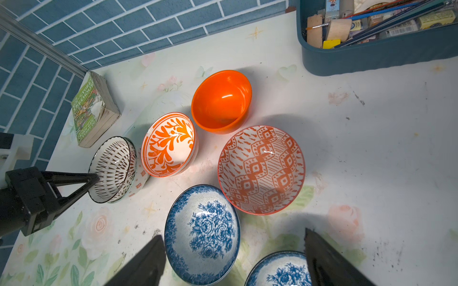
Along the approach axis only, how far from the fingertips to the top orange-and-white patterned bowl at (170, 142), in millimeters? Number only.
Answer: 233
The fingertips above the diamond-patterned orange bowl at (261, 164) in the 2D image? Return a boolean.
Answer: false
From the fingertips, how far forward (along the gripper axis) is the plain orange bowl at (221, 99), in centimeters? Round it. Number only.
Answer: 26
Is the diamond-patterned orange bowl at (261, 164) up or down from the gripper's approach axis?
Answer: down
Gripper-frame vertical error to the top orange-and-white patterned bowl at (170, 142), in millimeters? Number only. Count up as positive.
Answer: -49
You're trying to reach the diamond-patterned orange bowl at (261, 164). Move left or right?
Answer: right
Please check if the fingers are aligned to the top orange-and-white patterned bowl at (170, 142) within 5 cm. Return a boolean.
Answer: false
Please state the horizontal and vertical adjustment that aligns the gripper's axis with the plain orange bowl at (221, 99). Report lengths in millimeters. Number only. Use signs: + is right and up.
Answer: (-20, 25)
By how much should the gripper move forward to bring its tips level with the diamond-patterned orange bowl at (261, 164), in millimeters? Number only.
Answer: 165
